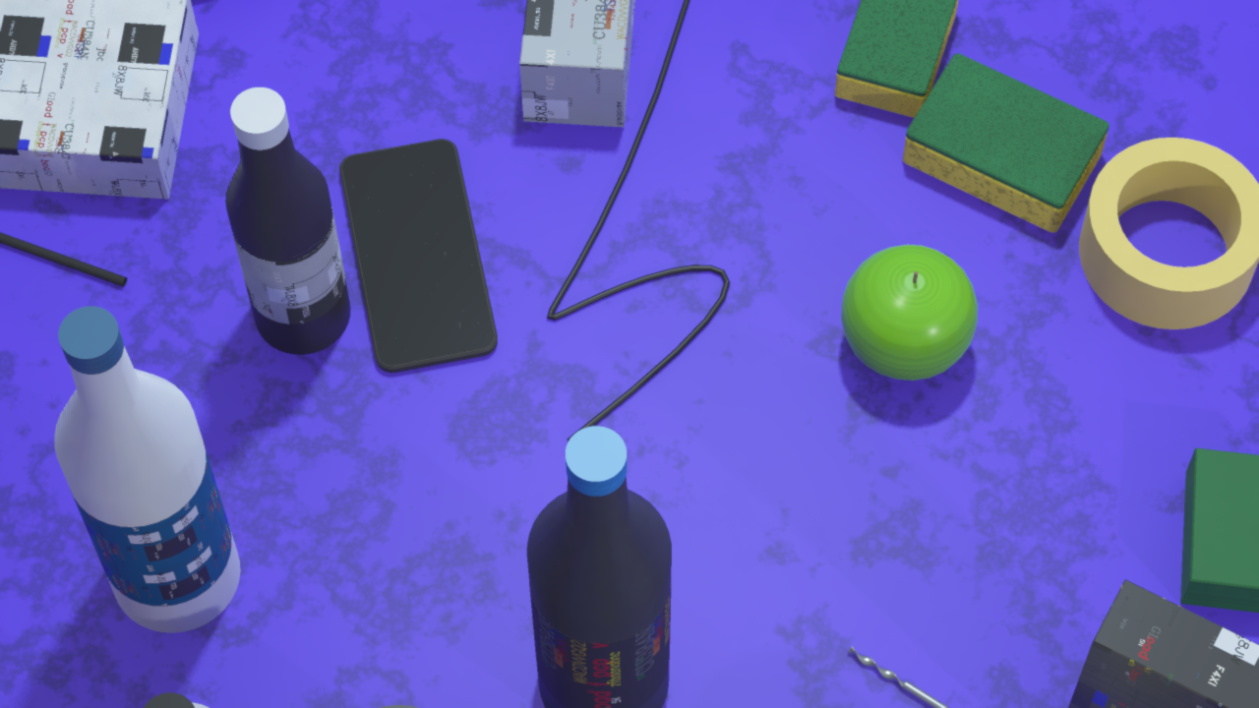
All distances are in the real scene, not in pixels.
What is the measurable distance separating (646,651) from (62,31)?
58.5 centimetres

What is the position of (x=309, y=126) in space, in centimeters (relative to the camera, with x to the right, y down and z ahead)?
(-20.6, -14.7, 182.8)

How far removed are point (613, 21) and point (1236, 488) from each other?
0.48 m

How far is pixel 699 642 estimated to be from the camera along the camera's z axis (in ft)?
5.44

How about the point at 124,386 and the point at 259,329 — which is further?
the point at 259,329

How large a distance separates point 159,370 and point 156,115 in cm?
16.1

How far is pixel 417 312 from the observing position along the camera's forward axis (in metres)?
1.75

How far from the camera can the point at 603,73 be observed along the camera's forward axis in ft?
5.81

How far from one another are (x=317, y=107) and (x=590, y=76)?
0.19 meters

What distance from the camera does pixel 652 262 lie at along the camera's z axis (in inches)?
70.06

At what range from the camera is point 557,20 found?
1.78m

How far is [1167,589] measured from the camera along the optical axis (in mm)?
1674

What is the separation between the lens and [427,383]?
5.709ft

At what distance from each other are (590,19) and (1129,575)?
0.48 metres

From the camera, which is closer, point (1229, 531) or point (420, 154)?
point (1229, 531)

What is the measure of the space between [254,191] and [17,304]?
24.2 centimetres

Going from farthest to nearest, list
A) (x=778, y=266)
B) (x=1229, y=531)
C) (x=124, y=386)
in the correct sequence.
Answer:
(x=778, y=266) > (x=1229, y=531) > (x=124, y=386)

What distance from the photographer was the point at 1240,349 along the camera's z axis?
1.75 m

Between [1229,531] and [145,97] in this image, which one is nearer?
[1229,531]

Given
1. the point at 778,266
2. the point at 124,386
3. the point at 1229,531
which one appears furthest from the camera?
the point at 778,266

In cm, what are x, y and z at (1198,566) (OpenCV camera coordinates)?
(32.9, 12.3, 164.2)

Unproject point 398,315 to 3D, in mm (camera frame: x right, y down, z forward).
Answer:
(-142, -24, 1753)

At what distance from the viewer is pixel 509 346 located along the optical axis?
1752 mm
